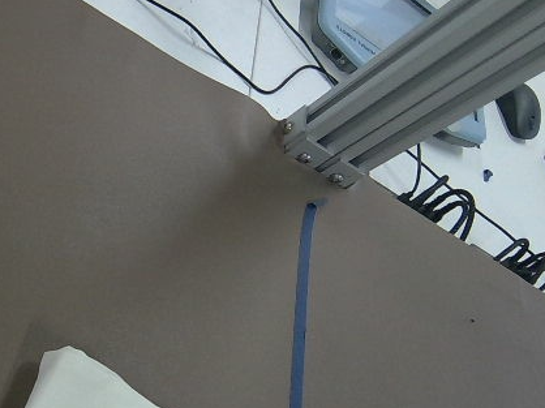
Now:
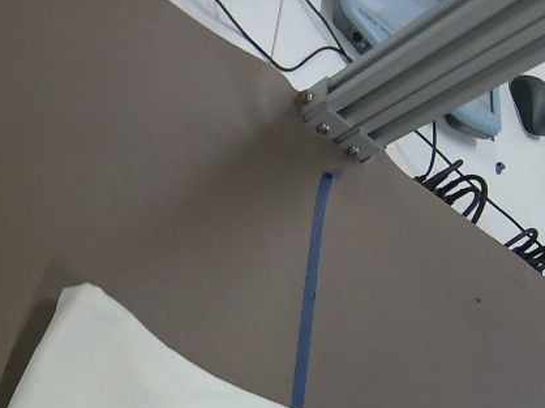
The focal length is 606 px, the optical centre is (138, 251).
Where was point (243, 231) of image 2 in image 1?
[228, 272]
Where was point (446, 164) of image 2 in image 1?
[433, 179]
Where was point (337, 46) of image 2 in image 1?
[316, 64]
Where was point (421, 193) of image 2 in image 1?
[408, 216]
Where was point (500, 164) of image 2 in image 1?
[487, 172]
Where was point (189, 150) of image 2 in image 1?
[169, 193]
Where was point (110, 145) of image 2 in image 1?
[86, 195]
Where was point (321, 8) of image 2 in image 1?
[299, 27]
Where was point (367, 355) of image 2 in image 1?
[362, 391]
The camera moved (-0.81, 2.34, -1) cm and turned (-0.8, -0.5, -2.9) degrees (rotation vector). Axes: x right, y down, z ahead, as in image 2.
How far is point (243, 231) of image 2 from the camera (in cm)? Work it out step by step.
In image 1: (228, 272)
Lens distortion: small
With the camera's turn undone = (228, 272) rotated by (0.8, 0.5, 2.9) degrees = (232, 268)
Parallax in y = 268 - 231 = 37 px
Pixels from centre = 268 - 251 = 17 px
Depth = (focal length * move down - pixels from centre * move ahead) / parallax = (606 * 2.34 - 17 * (-1)) / 37 = (1418.04 - (-17)) / 37 = 1435.04 / 37 = 38.8 cm
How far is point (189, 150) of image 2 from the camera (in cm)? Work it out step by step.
In image 1: (169, 193)
Lens distortion: small
With the camera's turn undone = (169, 193) rotated by (0.8, 0.5, 2.9) degrees = (177, 186)
Parallax in y = 186 - 150 = 36 px
Pixels from centre = 186 - 251 = -65 px
Depth = (focal length * move down - pixels from centre * move ahead) / parallax = (606 * 2.34 - (-65) * (-1)) / 36 = (1418.04 - 65) / 36 = 1353.04 / 36 = 37.6 cm
